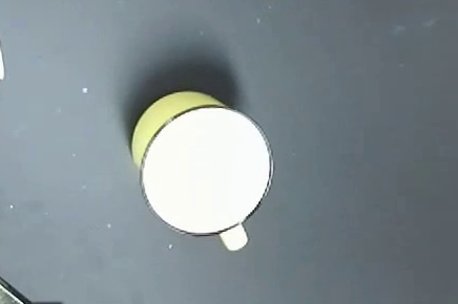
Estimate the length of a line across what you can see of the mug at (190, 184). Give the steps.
Physical size: about 9.4 cm
Endpoints: (173, 228), (222, 105)
Size in pixels = sqrt((222 - 173)^2 + (228 - 105)^2) = 132 px
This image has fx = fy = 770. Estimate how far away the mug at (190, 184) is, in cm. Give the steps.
Depth = focal length * physical size / size in pixels = 770 * 9.4 / 132 = 54.8 cm
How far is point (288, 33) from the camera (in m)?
0.605
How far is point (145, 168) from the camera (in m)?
0.537
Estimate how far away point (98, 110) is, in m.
0.608
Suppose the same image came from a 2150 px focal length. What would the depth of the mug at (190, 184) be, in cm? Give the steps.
Depth = focal length * physical size / size in pixels = 2150 * 9.4 / 132 = 153.1 cm
